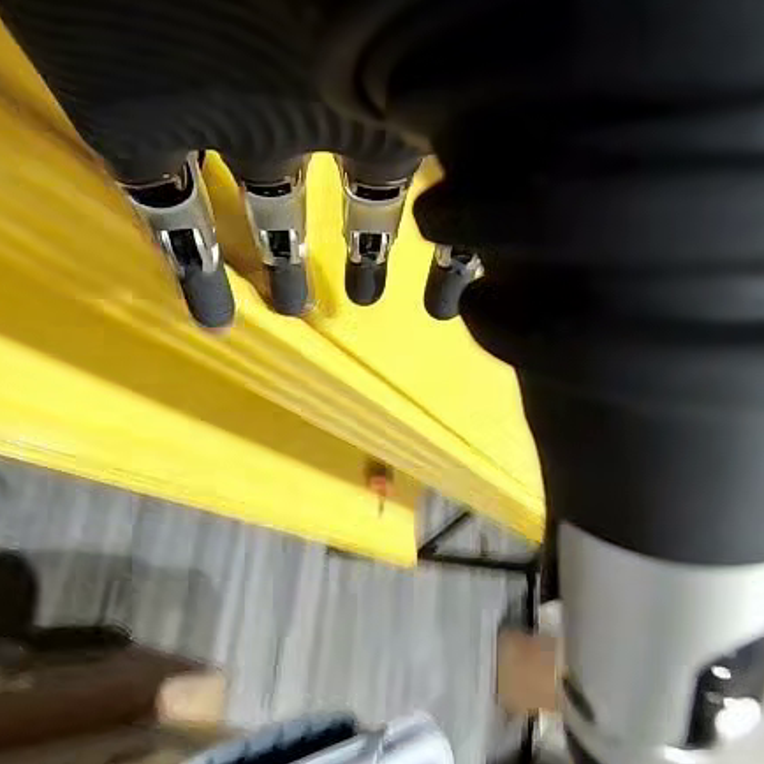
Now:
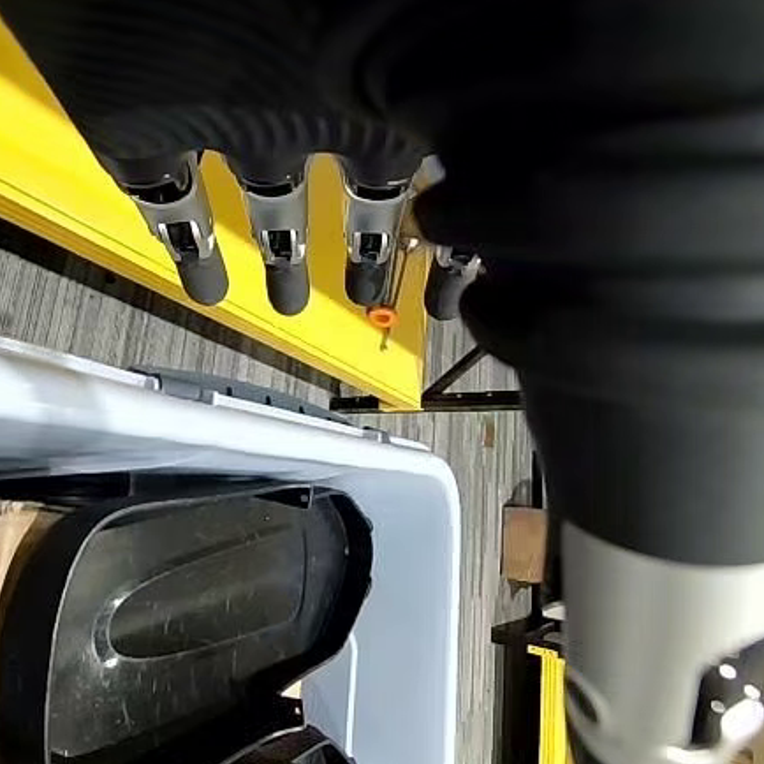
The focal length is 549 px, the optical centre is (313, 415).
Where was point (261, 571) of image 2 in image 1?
out of view
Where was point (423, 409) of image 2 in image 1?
[418, 566]
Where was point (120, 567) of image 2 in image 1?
out of view
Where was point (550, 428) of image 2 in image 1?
on the gripper
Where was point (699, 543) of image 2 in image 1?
on the gripper
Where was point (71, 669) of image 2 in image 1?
out of view
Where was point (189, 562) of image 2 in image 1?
out of view
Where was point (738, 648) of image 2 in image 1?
on the gripper
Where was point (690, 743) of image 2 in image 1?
on the gripper
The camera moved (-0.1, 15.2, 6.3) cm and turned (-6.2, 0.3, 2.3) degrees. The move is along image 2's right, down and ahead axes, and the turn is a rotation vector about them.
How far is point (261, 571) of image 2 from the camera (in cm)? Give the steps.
In image 1: out of view, so can't triangulate
Depth ≈ 31.1 cm
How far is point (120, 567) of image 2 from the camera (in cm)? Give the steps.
In image 1: out of view, so can't triangulate
Depth ≈ 24.2 cm
